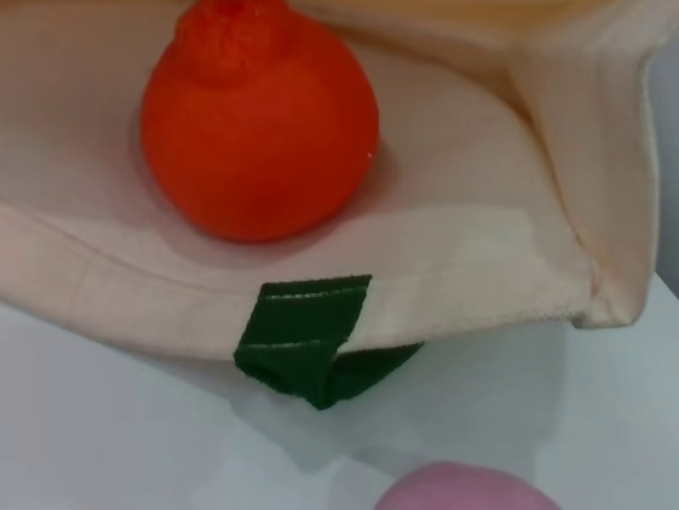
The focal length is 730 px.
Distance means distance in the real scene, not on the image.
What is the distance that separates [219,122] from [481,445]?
143 millimetres

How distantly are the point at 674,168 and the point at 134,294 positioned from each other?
25.4 centimetres

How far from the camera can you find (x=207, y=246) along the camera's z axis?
274 mm

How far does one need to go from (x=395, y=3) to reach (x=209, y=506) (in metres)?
0.213

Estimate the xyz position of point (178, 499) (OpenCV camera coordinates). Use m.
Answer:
(-0.050, 0.075, 0.228)

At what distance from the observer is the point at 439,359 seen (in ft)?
0.905

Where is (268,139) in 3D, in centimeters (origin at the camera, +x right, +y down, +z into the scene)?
(-2.4, -3.8, 24.3)

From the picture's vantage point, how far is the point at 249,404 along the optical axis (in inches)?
9.76

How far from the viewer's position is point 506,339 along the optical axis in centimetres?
28.7

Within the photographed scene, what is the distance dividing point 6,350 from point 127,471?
60mm

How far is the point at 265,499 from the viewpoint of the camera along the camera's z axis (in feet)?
0.757

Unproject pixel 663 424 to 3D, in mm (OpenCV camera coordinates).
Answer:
(122, 64, 279)

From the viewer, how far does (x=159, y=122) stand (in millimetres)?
253

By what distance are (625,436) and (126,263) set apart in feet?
0.632

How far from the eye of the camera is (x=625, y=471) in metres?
0.263

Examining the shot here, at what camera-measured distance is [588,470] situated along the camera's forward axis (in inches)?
10.21

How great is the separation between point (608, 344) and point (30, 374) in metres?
0.216

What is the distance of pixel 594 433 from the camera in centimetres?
27.0
